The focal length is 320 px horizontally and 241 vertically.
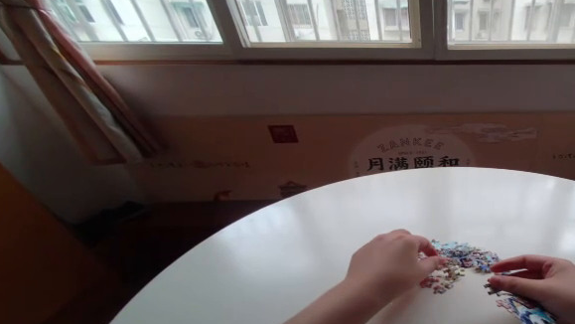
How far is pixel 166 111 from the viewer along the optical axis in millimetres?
1699

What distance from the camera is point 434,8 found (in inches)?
44.32

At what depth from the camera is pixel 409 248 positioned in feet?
1.062

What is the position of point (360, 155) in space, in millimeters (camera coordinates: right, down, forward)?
(307, -45, 1486)

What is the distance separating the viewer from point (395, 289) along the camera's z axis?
0.950ft

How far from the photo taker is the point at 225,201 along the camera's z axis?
188.5 centimetres

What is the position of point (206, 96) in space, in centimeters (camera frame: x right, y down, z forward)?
(-27.4, -33.4, 158.7)

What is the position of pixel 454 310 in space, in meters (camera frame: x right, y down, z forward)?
(0.163, 0.216, 0.294)

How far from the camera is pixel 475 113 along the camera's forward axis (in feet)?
4.017

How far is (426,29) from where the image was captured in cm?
115.8

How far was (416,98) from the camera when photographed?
4.143 feet

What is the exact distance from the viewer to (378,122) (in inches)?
54.48
